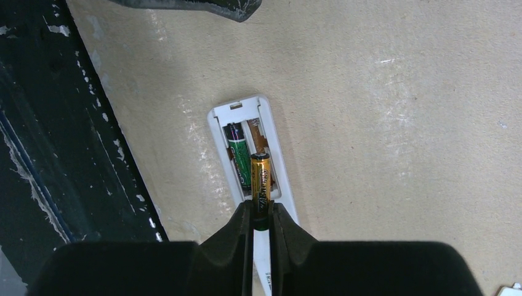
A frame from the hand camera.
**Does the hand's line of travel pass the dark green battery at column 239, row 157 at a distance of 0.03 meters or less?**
yes

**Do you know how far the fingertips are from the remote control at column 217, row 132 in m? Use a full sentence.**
The Euclidean distance from the gripper fingertips to the remote control at column 217, row 132 is 0.045 meters.

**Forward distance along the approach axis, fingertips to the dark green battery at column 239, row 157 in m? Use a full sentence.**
Looking down the gripper's axis, the fingertips are behind the dark green battery at column 239, row 157 by 0.022 meters.

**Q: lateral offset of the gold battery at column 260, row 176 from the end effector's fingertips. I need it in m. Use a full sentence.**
The sideways correction needed to align the end effector with the gold battery at column 260, row 176 is 0.001 meters to the left.

